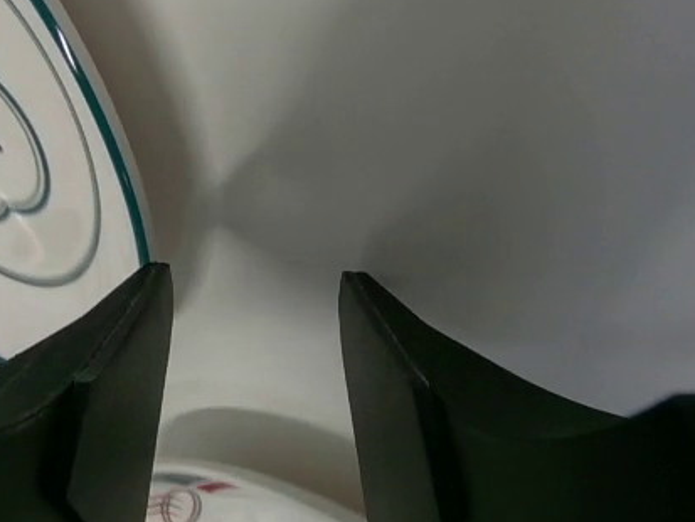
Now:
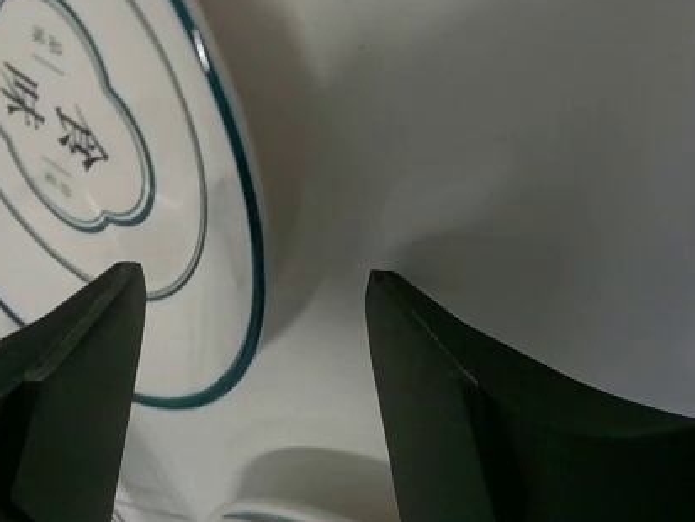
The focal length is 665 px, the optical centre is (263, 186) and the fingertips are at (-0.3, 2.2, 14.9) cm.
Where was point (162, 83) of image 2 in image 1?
[46, 77]
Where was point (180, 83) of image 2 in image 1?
[61, 78]
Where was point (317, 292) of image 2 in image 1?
[211, 263]
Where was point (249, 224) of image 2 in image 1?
[129, 211]
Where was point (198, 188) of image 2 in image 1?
[89, 177]
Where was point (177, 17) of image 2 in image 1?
[40, 16]
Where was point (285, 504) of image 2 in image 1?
[199, 463]
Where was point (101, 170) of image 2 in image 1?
out of view
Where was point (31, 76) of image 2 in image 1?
out of view
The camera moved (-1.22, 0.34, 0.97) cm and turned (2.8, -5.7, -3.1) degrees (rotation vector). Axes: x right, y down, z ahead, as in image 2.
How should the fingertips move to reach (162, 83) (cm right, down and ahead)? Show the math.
Match in image 1: (46, 77)
Lens distortion: small
Without the rotation = (46, 77) rotated by (-2.8, 5.7, 3.1) degrees = (123, 103)
Parallax in x = 123 − 162 = -39 px
Pixels from centre = 123 − 263 = -140 px
Depth = (focal length × move right − pixels from centre × move ahead) / parallax = (665 × (-1.22) − (-140) × 0.97) / (-39) = (-811.3 − (-135.8)) / (-39) = -675.5 / (-39) = 17.3 cm
Right of the camera = (x − centre x) × depth / focal length = (162 − 263) × 17.3 / 665 = -2.6 cm
Down from the camera = (y − centre y) × depth / focal length = (83 − 186) × 17.3 / 665 = -2.7 cm
From the fingertips = (right, down, depth) − fingertips = (-2.6, -2.7, 17.3) − (-0.3, 2.2, 14.9) = (-2.3, -4.9, 2.4) cm
Between the fingers? no
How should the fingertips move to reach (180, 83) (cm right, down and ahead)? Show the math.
Match in image 1: (61, 78)
Lens distortion: small
Without the rotation = (61, 78) rotated by (-2.8, 5.7, 3.1) degrees = (137, 105)
Parallax in x = 137 − 180 = -43 px
Pixels from centre = 137 − 263 = -126 px
Depth = (focal length × move right − pixels from centre × move ahead) / parallax = (665 × (-1.22) − (-126) × 0.97) / (-43) = (-811.3 − (-122.22)) / (-43) = -689.08 / (-43) = 16.0 cm
Right of the camera = (x − centre x) × depth / focal length = (180 − 263) × 16.0 / 665 = -2.0 cm
Down from the camera = (y − centre y) × depth / focal length = (83 − 186) × 16.0 / 665 = -2.5 cm
From the fingertips = (right, down, depth) − fingertips = (-2.0, -2.5, 16.0) − (-0.3, 2.2, 14.9) = (-1.7, -4.7, 1.1) cm
Between the fingers? no
